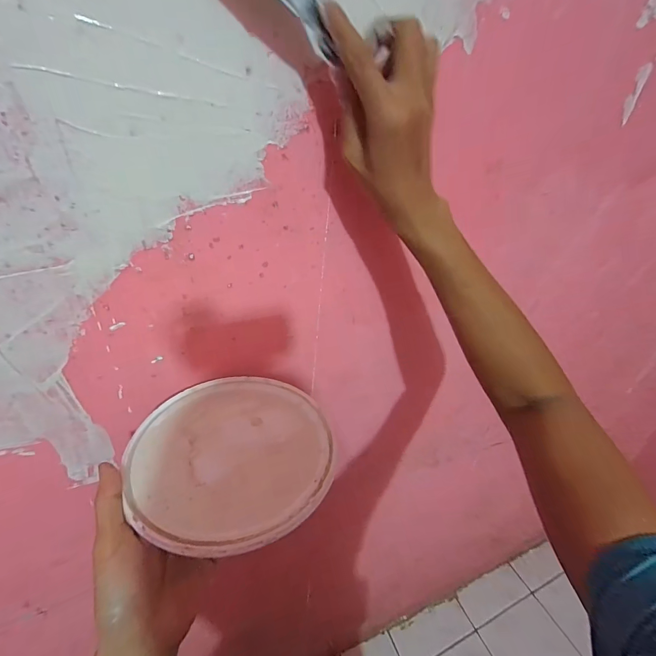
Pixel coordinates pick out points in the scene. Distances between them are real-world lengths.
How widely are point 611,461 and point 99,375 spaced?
0.454 meters

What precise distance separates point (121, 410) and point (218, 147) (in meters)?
0.284

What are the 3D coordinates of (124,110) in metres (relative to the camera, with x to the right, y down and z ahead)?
(-0.146, -0.156, 0.248)

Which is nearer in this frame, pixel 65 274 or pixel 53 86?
pixel 53 86

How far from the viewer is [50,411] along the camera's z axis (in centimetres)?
34.1

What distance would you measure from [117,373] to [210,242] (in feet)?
0.540

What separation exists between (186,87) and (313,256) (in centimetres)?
17.7

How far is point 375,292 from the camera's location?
0.429 meters

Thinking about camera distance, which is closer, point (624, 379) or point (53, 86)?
point (53, 86)

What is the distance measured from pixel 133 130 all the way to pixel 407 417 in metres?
0.585

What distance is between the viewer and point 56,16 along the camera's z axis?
21.3 cm

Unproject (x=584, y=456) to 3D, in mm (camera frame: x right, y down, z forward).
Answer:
(202, 101, 272)

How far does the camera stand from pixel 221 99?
0.268 meters

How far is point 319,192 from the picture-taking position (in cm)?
33.5

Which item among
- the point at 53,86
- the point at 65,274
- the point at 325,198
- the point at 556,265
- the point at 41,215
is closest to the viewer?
the point at 53,86

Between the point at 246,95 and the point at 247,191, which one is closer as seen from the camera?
the point at 246,95

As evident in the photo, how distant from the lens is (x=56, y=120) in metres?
0.237

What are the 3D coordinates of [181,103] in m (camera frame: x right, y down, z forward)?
(-0.110, -0.168, 0.259)

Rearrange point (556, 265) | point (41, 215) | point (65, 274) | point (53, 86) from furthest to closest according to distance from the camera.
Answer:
point (556, 265), point (65, 274), point (41, 215), point (53, 86)

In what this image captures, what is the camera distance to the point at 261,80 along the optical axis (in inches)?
10.69

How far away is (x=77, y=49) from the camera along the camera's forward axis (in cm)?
22.3

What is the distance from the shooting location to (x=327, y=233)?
1.184 ft

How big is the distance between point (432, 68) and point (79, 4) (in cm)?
23.0
